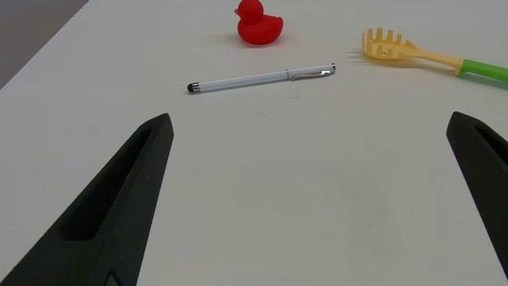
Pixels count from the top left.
Question: An arm moving in from the image's right side grabs the first object it reaches horizontally. Which is it, the green handle or the silver clip?
A) the silver clip
B) the green handle
Answer: B

Question: As the camera sees it, on which side, right or left, is the silver clip free to be touched without a sideways swipe also catching the green handle?
A) right
B) left
Answer: B

